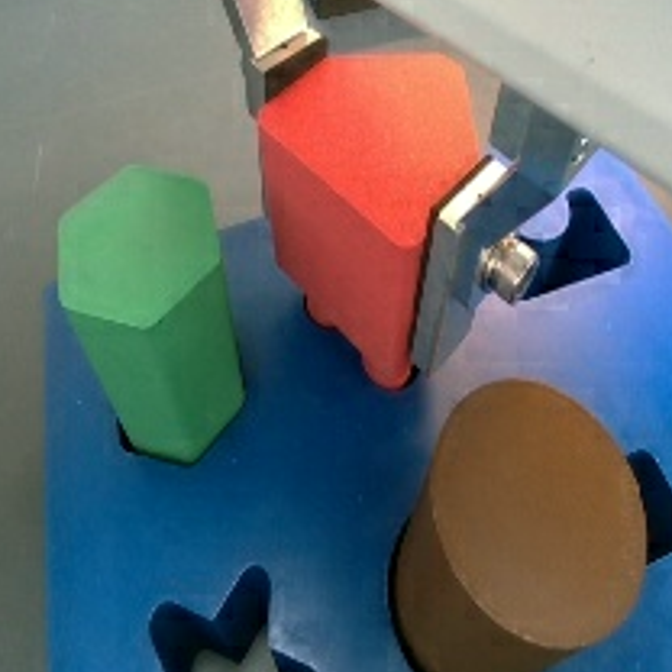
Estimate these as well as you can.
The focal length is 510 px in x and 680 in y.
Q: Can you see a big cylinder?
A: yes
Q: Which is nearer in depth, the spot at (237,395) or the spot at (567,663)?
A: The spot at (567,663), it seems.
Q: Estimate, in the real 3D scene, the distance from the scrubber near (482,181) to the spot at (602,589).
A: I don't see the scrubber anywhere in the frame.
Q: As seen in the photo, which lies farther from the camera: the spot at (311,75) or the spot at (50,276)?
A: The spot at (50,276) is further.
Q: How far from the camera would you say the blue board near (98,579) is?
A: Roughly 137 mm from the viewpoint.
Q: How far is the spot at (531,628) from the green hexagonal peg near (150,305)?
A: Straight line: 92 mm.
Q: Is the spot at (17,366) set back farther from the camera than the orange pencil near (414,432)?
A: I don't see an orange pencil.
